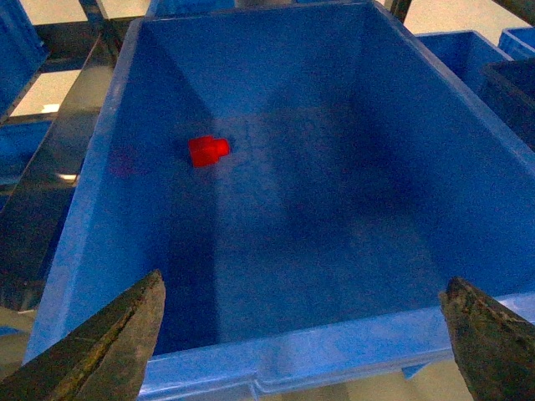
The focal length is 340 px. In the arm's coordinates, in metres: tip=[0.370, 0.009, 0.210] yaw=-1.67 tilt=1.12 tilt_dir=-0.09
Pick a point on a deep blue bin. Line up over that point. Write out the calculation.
Deep blue bin: at (333, 351)
Spot straight below the gripper: (295, 341)
Gap right in the picture ≈ 0.019 m
Gap up in the picture ≈ -0.005 m
Picture right, in the arm's axes = (cos(yaw), sin(yaw)) = (cos(-1.67), sin(-1.67)) = (-0.099, -0.995)
Picture up, in the arm's axes = (-sin(yaw), cos(yaw)) = (0.995, -0.099)
Move = gap right × picture right + gap up × picture up = 0.019 × (-0.099, -0.995) + (-0.005) × (0.995, -0.099) = (-0.007, -0.018) m
Goal = tip + move = (0.370, 0.009) + (-0.007, -0.018) = (0.363, -0.009) m
Distance to move = √((-0.007)² + (-0.018)²) = 0.019 m
Lined up to begin with (within 0.02 m)? 0.019 < 0.02, so yes
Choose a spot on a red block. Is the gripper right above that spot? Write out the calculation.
Red block: at (207, 151)
Spot straight below the gripper: (295, 341)
Gap right in the picture ≈ -0.118 m
Gap up in the picture ≈ 0.309 m
Picture right, in the arm's axes = (cos(yaw), sin(yaw)) = (cos(-1.67), sin(-1.67)) = (-0.099, -0.995)
Picture up, in the arm's axes = (-sin(yaw), cos(yaw)) = (0.995, -0.099)
Move = gap right × picture right + gap up × picture up = -0.118 × (-0.099, -0.995) + 0.309 × (0.995, -0.099) = (0.319, 0.087) m
Goal = tip + move = (0.370, 0.009) + (0.319, 0.087) = (0.689, 0.096) m
Distance to move = √(0.319² + 0.087²) = 0.331 m
Lined up (within 0.02 m)? 0.331 ≥ 0.02, so no
